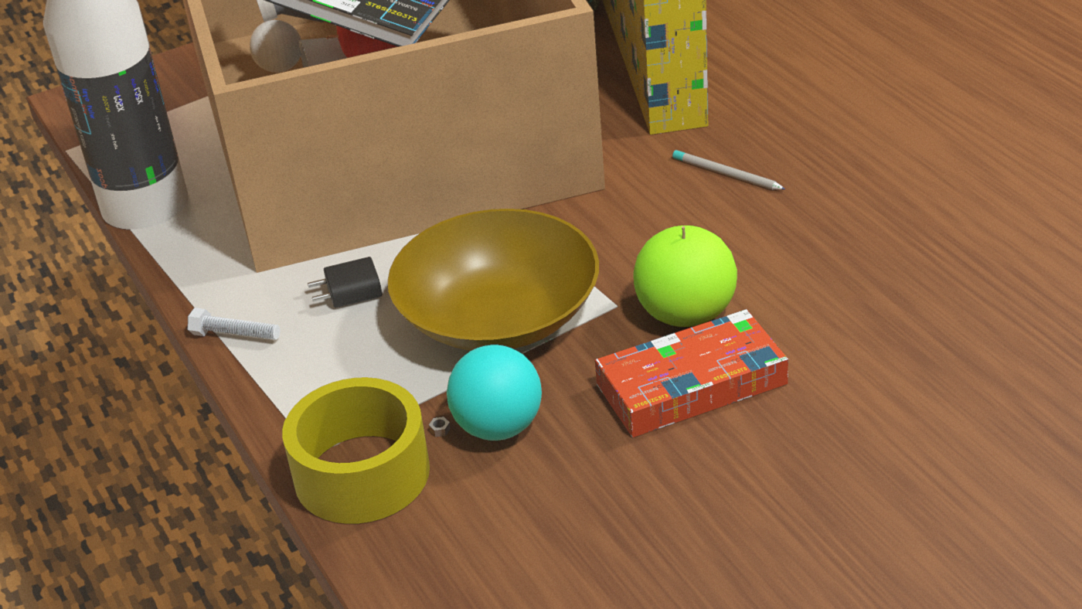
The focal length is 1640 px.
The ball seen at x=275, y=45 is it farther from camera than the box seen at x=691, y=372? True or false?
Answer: true
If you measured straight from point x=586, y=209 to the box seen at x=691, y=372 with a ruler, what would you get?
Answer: approx. 0.25 m
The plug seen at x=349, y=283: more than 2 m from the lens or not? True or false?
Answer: false
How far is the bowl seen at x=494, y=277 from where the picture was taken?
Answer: approx. 1.30 m
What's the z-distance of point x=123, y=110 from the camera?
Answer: approx. 1.33 m
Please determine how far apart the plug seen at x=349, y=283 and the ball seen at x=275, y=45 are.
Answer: approx. 0.30 m
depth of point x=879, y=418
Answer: approx. 1.15 m
